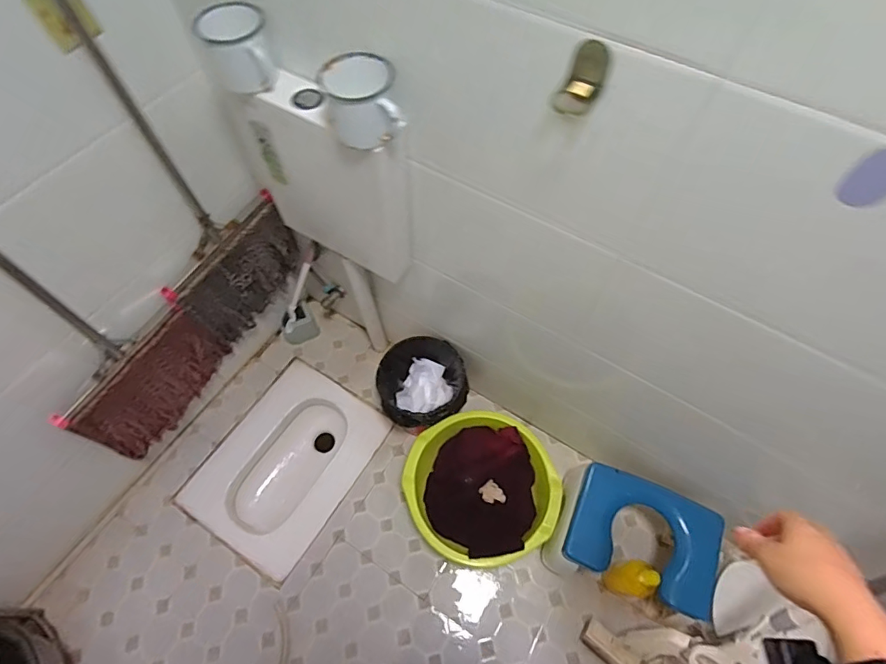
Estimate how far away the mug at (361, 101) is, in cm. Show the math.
Edges: (350, 52), (376, 149)
Actual size: about 15.5 cm
Size in pixels = sqrt((376 - 350)^2 + (149 - 52)^2) = 100 px
Focal length: about 470 px
Depth = focal length * actual size / size in pixels = 470 * 15.5 / 100 = 72.8 cm
